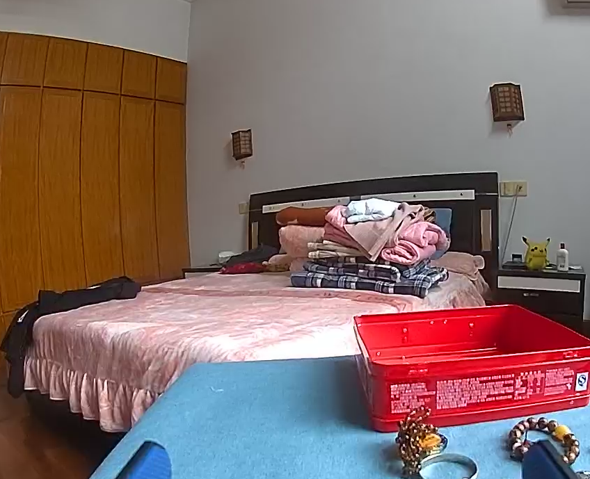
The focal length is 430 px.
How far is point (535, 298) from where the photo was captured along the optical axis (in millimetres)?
1937

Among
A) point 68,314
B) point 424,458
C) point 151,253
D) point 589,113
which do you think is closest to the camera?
point 424,458

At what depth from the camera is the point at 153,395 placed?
967 mm

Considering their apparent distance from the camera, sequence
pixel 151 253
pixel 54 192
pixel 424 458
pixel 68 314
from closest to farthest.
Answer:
pixel 424 458, pixel 68 314, pixel 54 192, pixel 151 253

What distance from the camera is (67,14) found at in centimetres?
296.0

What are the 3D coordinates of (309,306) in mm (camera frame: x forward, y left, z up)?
(1351, -45, -214)

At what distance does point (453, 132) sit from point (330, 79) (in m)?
1.055

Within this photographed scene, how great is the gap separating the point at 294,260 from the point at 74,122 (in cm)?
231.7

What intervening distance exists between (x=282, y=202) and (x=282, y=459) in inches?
121.03

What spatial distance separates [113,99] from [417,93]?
250.7 cm

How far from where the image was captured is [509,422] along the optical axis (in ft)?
1.141

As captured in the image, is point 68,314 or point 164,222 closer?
point 68,314

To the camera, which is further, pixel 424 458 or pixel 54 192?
pixel 54 192

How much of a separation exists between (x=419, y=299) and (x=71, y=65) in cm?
329.8

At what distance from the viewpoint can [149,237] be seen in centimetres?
372.6

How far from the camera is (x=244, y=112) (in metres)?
3.636

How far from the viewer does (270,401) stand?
0.466 metres

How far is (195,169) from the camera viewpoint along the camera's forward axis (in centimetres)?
402.9

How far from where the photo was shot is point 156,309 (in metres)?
1.479

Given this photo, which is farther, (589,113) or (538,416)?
(589,113)

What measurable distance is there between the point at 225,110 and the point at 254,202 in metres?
0.968

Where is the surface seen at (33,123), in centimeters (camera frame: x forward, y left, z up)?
(280.8, 202.7, 99.8)

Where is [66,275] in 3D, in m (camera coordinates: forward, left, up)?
(3.036, 1.807, -0.199)
